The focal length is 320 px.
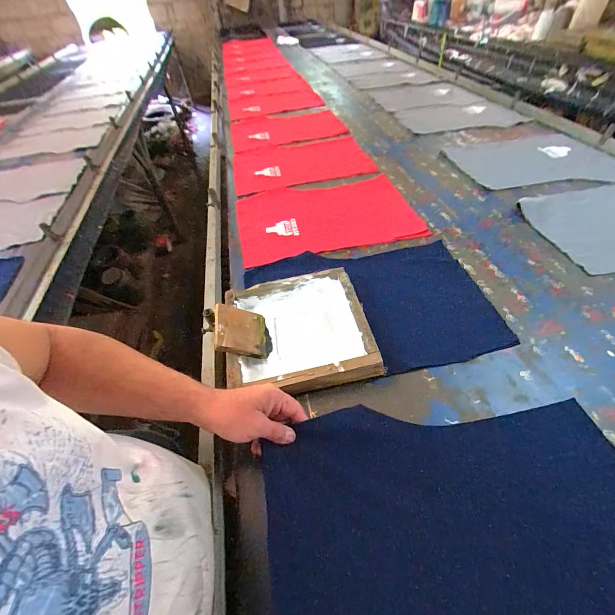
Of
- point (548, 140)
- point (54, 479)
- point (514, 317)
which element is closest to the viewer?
point (54, 479)

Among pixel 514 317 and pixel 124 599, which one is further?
pixel 514 317

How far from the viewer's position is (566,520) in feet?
1.263

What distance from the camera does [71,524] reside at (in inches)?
9.59

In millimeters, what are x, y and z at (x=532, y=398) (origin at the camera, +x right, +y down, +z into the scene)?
(352, 143, 495)

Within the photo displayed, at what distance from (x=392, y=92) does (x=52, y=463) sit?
1996 mm

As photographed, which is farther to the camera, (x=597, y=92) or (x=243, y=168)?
(x=597, y=92)

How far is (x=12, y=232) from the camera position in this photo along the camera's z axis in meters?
0.944

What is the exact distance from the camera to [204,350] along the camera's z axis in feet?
2.109

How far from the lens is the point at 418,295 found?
2.175ft

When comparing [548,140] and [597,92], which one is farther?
[597,92]

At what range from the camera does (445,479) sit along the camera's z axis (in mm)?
435

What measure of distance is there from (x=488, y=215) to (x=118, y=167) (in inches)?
60.54

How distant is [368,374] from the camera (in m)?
0.526

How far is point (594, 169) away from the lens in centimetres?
99.9

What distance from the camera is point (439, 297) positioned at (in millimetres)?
658

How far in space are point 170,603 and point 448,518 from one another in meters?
0.338

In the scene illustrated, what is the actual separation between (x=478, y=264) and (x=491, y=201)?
0.935 feet

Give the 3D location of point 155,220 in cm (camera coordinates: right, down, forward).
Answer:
(-116.5, -66.5, 242.5)

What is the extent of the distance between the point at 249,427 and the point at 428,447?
259 mm

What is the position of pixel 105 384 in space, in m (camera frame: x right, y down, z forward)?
(-0.259, 0.099, 0.405)

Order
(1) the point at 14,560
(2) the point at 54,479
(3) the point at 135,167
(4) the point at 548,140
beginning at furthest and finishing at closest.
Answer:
(3) the point at 135,167
(4) the point at 548,140
(2) the point at 54,479
(1) the point at 14,560

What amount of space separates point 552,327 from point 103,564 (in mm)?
717
